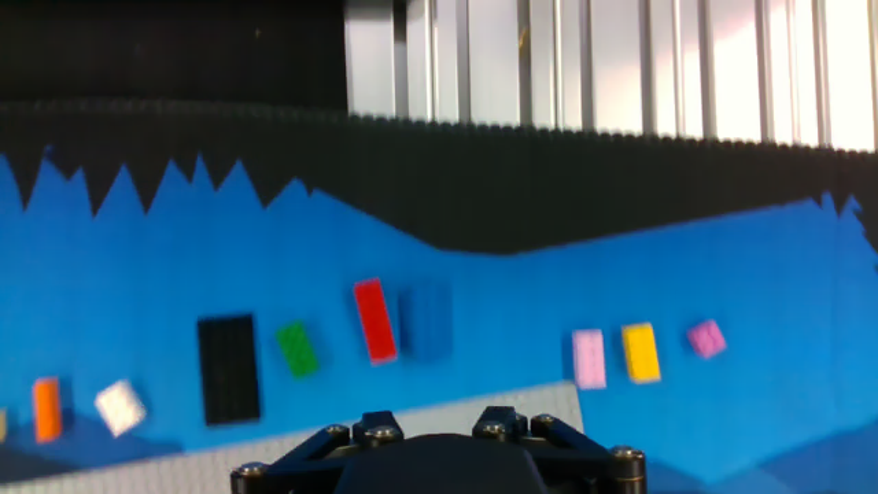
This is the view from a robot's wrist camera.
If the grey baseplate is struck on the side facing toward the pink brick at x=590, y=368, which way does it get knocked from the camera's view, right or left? Left.
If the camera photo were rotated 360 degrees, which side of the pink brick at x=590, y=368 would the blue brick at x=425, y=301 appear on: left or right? Left.
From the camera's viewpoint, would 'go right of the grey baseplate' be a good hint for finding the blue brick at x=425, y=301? Yes.
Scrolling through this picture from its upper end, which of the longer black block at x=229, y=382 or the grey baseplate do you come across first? The longer black block.
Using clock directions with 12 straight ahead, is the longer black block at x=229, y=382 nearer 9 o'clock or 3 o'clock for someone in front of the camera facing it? 3 o'clock.
